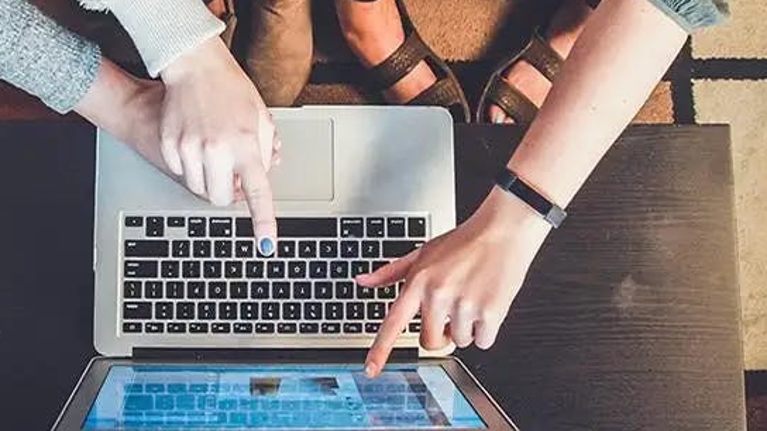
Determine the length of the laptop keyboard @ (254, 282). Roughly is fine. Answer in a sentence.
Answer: The object referred to as the laptop keyboard @ (254, 282) is roughly 10 inches long.
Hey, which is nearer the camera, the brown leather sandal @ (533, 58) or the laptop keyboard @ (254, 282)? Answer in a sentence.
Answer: In this photo, of the brown leather sandal @ (533, 58) and the laptop keyboard @ (254, 282), the one closer to the camera is the laptop keyboard.
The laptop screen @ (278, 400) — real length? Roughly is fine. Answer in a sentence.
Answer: Taking its longest dimension, the laptop screen @ (278, 400) measures about 11 inches.
